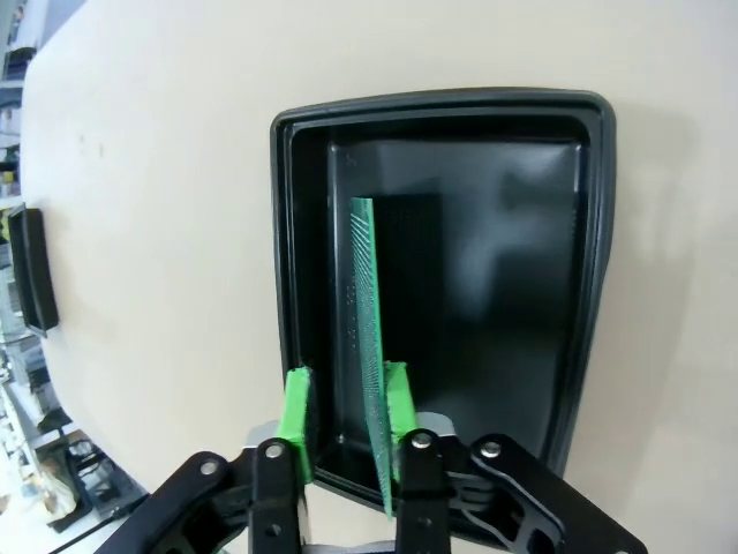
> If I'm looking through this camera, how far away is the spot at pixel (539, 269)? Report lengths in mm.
roughly 158 mm
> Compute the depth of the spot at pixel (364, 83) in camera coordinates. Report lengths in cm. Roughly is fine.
roughly 18 cm
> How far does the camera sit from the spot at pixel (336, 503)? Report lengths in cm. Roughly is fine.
roughly 25 cm
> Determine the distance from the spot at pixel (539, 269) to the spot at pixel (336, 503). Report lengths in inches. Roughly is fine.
roughly 8 in
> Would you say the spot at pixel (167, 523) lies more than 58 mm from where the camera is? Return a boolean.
true
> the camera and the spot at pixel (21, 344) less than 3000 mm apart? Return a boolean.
true
